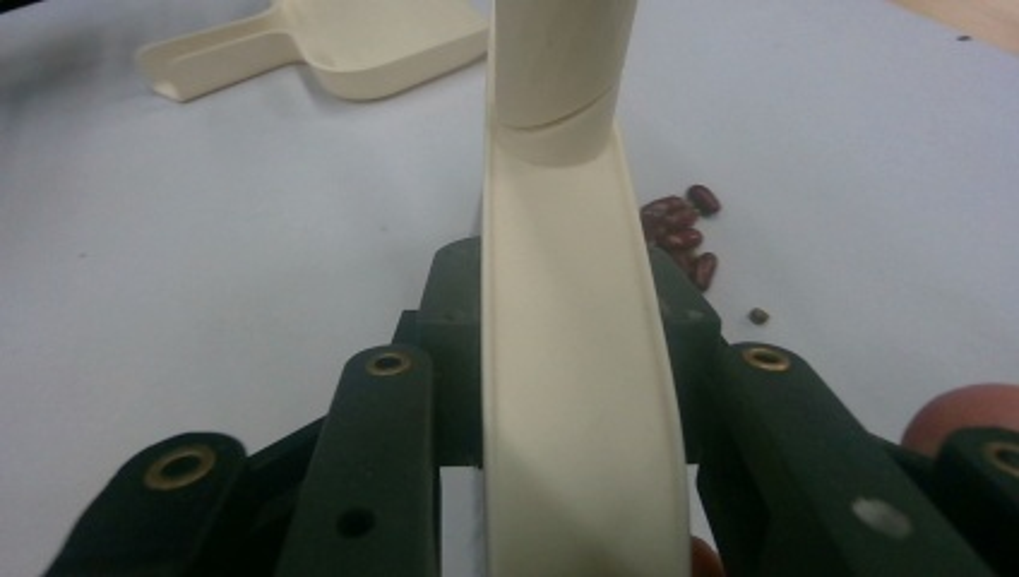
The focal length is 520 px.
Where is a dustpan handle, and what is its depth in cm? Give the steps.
Location: (193, 66)
Edge pixels: (149, 78), (290, 37)
Span in pixels = sqrt((290 - 149)**2 + (78 - 37)**2) = 147 px
Real span ~ 8.2 cm
Depth = focal length * real span / span in pixels = 520 * 8.2 / 147 = 29.0 cm
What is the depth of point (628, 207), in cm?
8.9
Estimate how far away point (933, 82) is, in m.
0.232
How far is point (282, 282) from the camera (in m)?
0.200
